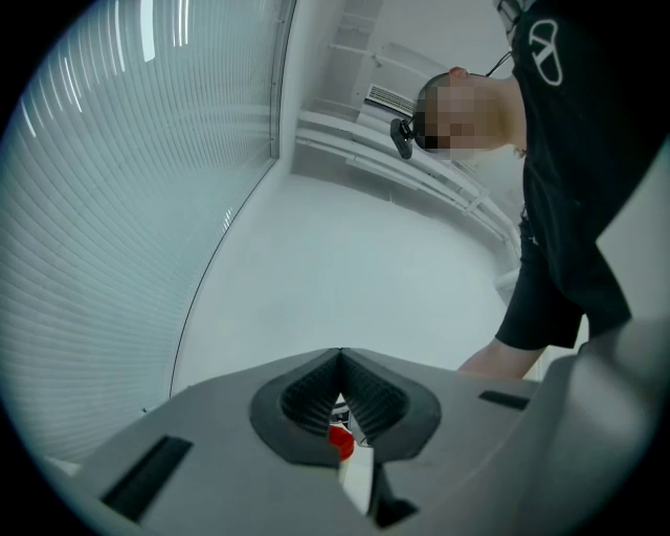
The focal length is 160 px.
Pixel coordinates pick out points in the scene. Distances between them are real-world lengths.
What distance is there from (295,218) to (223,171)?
68.3cm

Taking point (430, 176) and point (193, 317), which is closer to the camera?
point (193, 317)

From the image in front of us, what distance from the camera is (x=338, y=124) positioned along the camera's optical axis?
107.2cm

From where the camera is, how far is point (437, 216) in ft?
5.70

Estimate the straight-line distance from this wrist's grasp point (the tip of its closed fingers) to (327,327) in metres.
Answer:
0.86

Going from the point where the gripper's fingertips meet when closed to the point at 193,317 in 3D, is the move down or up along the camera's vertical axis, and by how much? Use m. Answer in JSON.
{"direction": "down", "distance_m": 0.162}

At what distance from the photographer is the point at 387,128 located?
3.529 ft

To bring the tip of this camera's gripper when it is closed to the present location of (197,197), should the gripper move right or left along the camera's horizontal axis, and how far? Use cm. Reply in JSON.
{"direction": "left", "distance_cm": 52.5}

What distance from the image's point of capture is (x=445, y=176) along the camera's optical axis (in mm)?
1281

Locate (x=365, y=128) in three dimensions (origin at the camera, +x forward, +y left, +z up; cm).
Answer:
(107.1, -26.2, 118.4)

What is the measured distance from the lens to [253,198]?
88.0 centimetres

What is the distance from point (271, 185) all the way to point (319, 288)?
86.9cm

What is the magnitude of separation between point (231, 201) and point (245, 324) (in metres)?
0.68

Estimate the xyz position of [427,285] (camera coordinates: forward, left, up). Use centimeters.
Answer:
(122.8, -78.8, -15.3)

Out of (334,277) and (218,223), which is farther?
(334,277)

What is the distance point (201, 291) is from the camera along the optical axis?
22.52 inches

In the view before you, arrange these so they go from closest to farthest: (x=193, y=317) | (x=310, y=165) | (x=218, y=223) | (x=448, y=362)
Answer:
1. (x=193, y=317)
2. (x=218, y=223)
3. (x=448, y=362)
4. (x=310, y=165)

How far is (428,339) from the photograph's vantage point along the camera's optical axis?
40.20 inches

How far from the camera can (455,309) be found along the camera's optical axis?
1.20 metres

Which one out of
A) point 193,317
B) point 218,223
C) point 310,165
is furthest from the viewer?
point 310,165

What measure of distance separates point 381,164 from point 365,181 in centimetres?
34.2

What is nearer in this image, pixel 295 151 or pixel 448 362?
pixel 448 362

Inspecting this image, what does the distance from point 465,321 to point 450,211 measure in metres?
1.56

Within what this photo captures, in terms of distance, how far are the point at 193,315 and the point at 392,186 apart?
7.050ft

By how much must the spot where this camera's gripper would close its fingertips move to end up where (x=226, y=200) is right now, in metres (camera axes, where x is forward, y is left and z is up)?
(0.539, 0.537, 0.381)

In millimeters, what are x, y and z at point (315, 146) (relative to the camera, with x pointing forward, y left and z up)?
(1265, 182, 1144)

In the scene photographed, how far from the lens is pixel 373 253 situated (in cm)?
122.7
